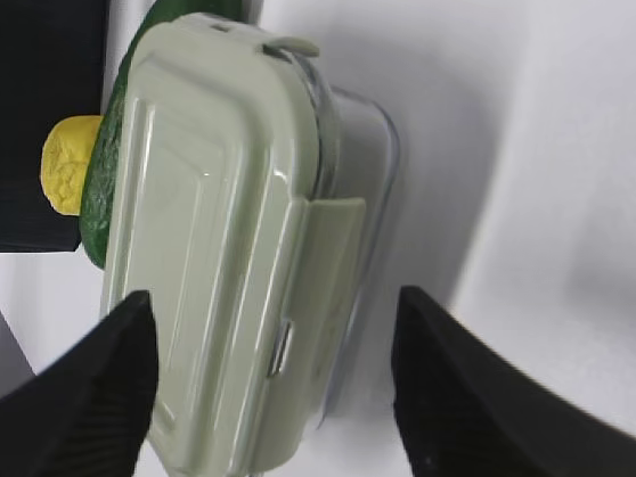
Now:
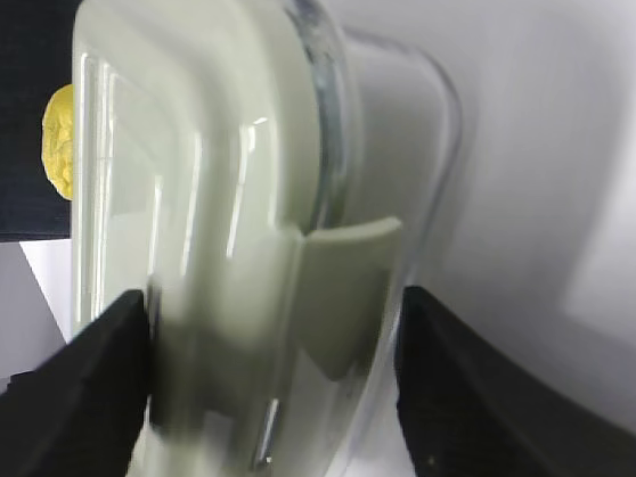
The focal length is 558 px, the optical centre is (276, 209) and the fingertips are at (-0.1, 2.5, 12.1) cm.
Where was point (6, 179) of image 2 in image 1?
[5, 195]
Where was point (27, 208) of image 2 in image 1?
[20, 221]
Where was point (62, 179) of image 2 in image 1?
[57, 194]
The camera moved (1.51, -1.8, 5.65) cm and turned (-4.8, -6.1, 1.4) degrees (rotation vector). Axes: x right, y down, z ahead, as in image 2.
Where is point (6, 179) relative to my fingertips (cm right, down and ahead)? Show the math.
In image 1: (5, 195)
Lens distortion: small
With the camera's turn undone = (5, 195) rotated by (4.8, 6.1, -1.4) degrees = (73, 155)
Shift in x = 73 - 6 = 67 px
Pixels from centre = 73 - 276 = -203 px
Depth = (focal length · move right - pixels from centre · move ahead) / shift = (558 · 1.51 - (-203) · 5.65) / 67 = (842.58 - (-1146.95)) / 67 = 1989.53 / 67 = 29.7 cm
Right of the camera ≈ -14.2 cm
Down from the camera ≈ -1.6 cm
Offset = (right, down, depth) - fingertips = (-14.2, -1.6, 29.7) - (-0.1, 2.5, 12.1) = (-14.1, -4.1, 17.6) cm
Is that point where the fingertips would close? no
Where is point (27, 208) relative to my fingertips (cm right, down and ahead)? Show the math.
In image 1: (20, 221)
Lens distortion: small
With the camera's turn undone = (20, 221) rotated by (4.8, 6.1, -1.4) degrees = (88, 180)
Shift in x = 88 - 27 = 61 px
Pixels from centre = 88 - 276 = -188 px
Depth = (focal length · move right - pixels from centre · move ahead) / shift = (558 · 1.51 - (-188) · 5.65) / 61 = (842.58 - (-1062.2)) / 61 = 1904.78 / 61 = 31.2 cm
Right of the camera ≈ -13.7 cm
Down from the camera ≈ 0.0 cm
Offset = (right, down, depth) - fingertips = (-13.7, 0.0, 31.2) - (-0.1, 2.5, 12.1) = (-13.6, -2.5, 19.1) cm
Is that point where the fingertips would close? no
